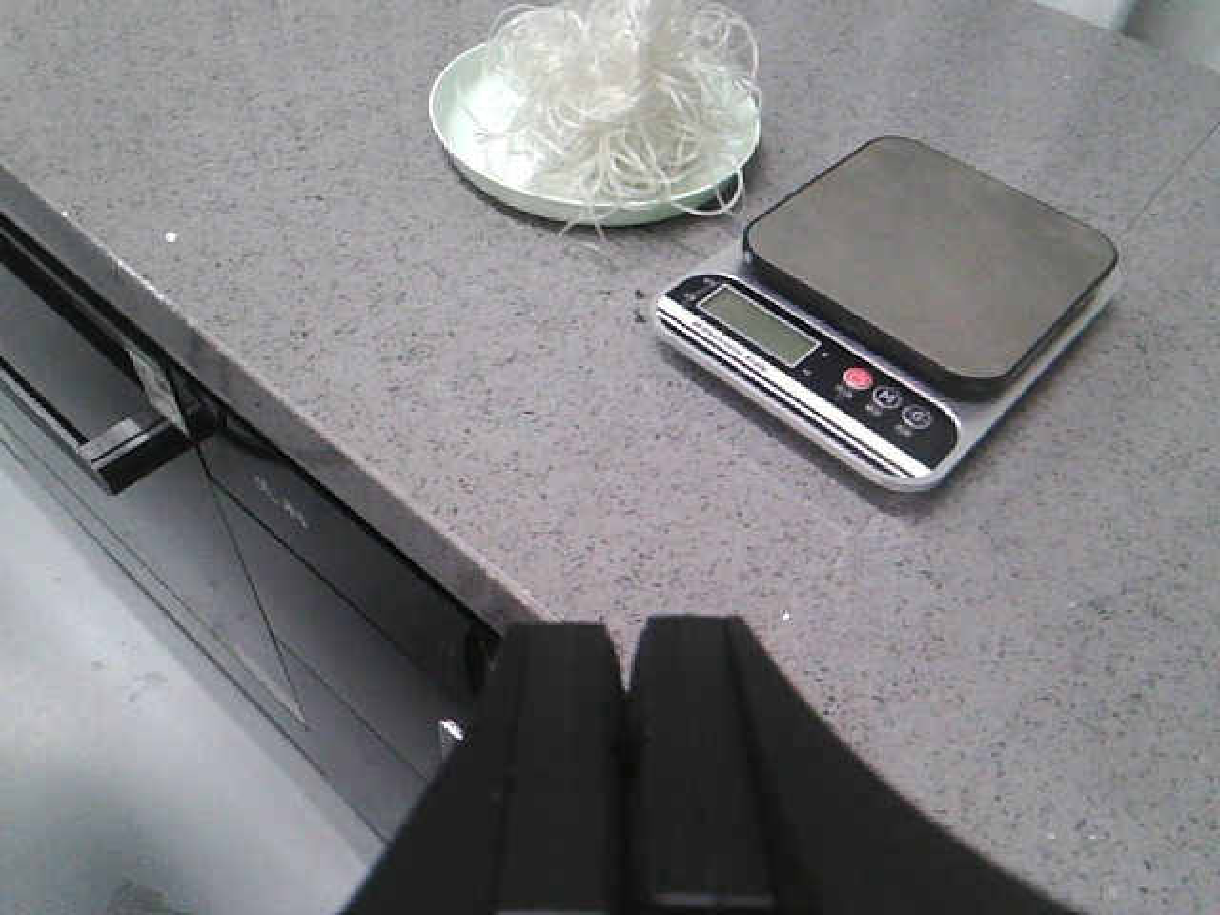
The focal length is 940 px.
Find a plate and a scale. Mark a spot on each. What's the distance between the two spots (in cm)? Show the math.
Plate: pixel (471, 103), depth ≈ 53.7 cm
Scale: pixel (887, 309), depth ≈ 40.9 cm
Difference in the image plane ≈ 24.0 cm
Depth difference = 53.7 - 40.9 = 12.8 cm
Distance = √(difference in the image plane² + depth difference²) = √(24.0² + 12.8²) = 27.2 cm
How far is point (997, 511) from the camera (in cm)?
38.7
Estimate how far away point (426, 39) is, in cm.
60.0
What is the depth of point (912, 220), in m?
0.452
